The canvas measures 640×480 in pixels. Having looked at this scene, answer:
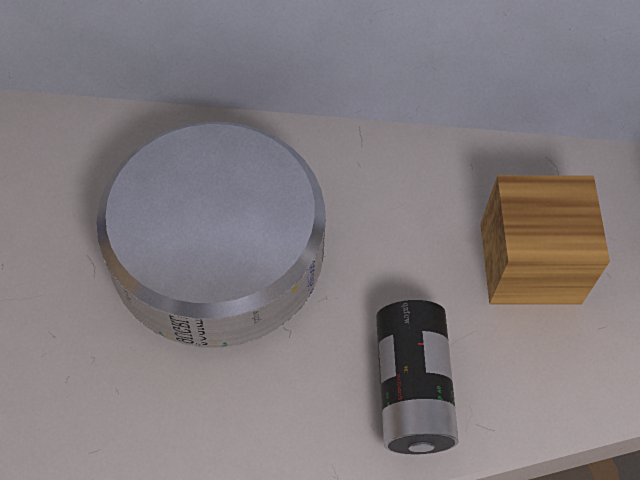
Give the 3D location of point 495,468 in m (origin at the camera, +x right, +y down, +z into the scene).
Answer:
(0.063, 0.082, 0.327)

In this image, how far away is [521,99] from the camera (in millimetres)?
379

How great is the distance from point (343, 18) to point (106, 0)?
9.1cm

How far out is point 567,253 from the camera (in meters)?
0.33

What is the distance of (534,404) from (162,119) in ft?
0.65

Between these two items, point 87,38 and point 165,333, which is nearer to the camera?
point 165,333

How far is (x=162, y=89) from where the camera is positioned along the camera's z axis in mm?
394

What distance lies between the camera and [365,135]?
0.40 m

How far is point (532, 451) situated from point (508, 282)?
6.2 centimetres

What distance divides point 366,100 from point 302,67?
3.3 cm

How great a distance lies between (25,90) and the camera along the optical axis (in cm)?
40.3

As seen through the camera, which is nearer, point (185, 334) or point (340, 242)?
point (185, 334)

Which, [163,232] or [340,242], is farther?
[340,242]

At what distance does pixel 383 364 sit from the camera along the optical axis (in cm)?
32.6

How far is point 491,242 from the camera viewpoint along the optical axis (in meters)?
0.35

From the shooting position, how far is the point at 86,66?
0.39 meters

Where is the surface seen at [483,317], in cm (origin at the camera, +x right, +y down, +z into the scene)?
(6.4, 3.0, 35.5)

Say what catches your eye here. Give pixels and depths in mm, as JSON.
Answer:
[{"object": "battery", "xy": [416, 378], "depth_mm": 315}]
